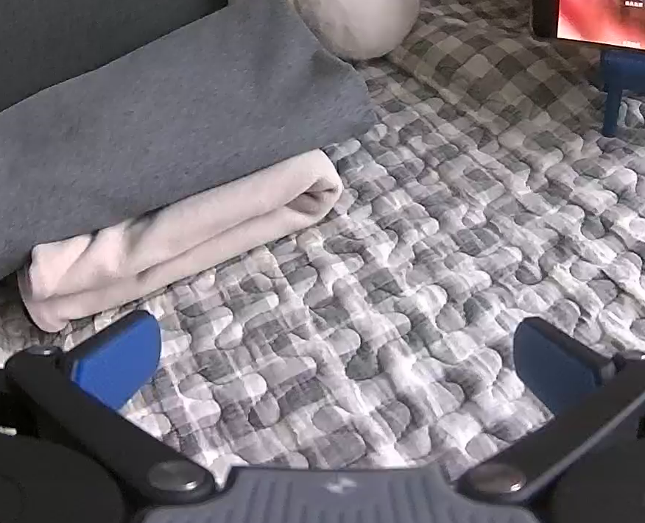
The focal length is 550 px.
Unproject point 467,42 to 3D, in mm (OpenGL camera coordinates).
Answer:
(114, 170, -394)

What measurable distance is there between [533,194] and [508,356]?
0.113 m

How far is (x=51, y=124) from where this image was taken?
0.319 metres

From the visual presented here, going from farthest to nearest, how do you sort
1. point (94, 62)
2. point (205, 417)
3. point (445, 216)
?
point (94, 62) → point (445, 216) → point (205, 417)

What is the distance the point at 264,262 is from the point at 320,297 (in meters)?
0.044

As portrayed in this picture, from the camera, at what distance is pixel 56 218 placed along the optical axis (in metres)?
0.272

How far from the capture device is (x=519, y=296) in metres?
0.267

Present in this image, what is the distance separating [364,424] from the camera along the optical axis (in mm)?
238

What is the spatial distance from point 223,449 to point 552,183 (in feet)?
0.787

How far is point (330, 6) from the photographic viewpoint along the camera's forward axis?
0.382m

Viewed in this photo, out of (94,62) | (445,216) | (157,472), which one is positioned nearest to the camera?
(157,472)

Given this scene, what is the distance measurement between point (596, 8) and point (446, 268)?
19.7cm

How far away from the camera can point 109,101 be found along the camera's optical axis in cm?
31.4

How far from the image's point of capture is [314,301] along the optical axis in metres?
0.287

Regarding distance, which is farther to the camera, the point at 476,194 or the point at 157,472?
the point at 476,194

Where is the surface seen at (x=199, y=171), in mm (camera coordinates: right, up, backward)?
(-67, 48, -288)

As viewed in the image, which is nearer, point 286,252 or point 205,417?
point 205,417

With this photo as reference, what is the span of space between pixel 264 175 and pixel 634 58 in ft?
0.800

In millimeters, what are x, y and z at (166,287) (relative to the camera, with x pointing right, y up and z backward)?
(-91, -17, -314)

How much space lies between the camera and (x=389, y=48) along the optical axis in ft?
1.373

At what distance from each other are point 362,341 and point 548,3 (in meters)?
0.246

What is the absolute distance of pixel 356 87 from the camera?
31.2 cm
